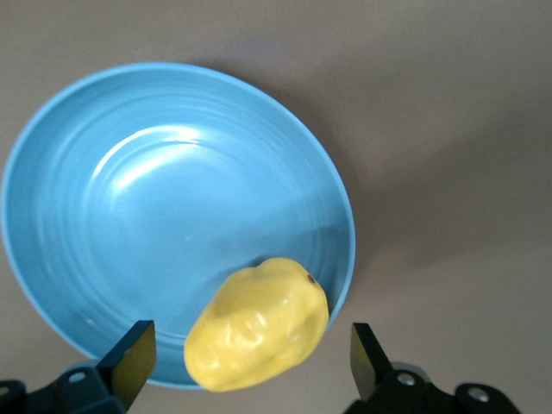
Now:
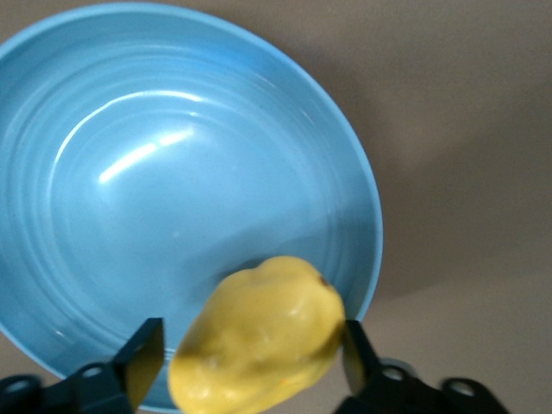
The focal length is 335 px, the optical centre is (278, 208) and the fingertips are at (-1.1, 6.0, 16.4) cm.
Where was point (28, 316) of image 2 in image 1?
[62, 303]
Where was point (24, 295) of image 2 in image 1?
[59, 285]
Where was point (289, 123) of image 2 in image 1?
[281, 151]
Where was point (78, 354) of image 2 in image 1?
[102, 337]
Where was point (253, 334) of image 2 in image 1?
[252, 318]
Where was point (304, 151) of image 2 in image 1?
[294, 173]
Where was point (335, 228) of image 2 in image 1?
[319, 235]
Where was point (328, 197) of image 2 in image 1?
[312, 209]
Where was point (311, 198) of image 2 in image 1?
[300, 211]
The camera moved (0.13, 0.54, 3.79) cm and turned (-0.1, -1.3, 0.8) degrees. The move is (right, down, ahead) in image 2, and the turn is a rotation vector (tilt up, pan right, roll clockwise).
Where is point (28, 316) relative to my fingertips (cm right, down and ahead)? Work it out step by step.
In image 1: (62, 303)
Lens distortion: small
Without the rotation = (62, 303) rotated by (0.1, 1.3, -0.8) degrees = (74, 304)
Shift in x = 74 - 28 = 46 px
Pixels from centre = 74 - 278 = -204 px
Depth = (focal length * move right - pixels from centre * move ahead) / shift = (335 * 0.13 - (-204) * 3.79) / 46 = (43.55 - (-773.16)) / 46 = 816.71 / 46 = 17.8 cm
Right of the camera ~ -13.4 cm
Down from the camera ~ 5.9 cm
From the fingertips = (right, down, depth) - fingertips = (-13.4, 5.9, 17.8) - (-1.1, 6.0, 16.4) = (-12.3, -0.1, 1.4) cm
Between the fingers? no
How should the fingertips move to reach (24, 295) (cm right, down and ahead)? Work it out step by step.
In image 1: (59, 285)
Lens distortion: small
Without the rotation = (59, 285) rotated by (0.1, 1.3, -0.8) degrees = (71, 286)
Shift in x = 71 - 24 = 47 px
Pixels from centre = 71 - 278 = -207 px
Depth = (focal length * move right - pixels from centre * move ahead) / shift = (335 * 0.13 - (-207) * 3.79) / 47 = (43.55 - (-784.53)) / 47 = 828.08 / 47 = 17.6 cm
Right of the camera ~ -13.5 cm
Down from the camera ~ 4.6 cm
From the fingertips = (right, down, depth) - fingertips = (-13.5, 4.6, 17.6) - (-1.1, 6.0, 16.4) = (-12.4, -1.4, 1.2) cm
Between the fingers? no
